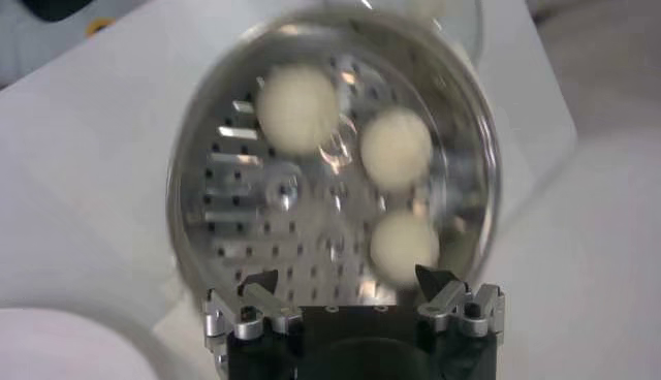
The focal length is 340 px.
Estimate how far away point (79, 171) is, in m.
0.380
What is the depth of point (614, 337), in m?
0.409
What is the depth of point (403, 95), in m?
0.347
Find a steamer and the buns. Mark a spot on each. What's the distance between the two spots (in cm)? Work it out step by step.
Steamer: at (238, 208), depth ≈ 30.8 cm
Buns: at (296, 108), depth ≈ 27.6 cm
Difference across the image ≈ 9.9 cm
Depth difference = 30.8 − 27.6 = 3.2 cm
Total distance = √(difference across the image² + depth difference²) = √(9.9² + 3.2²) = 10.4 cm
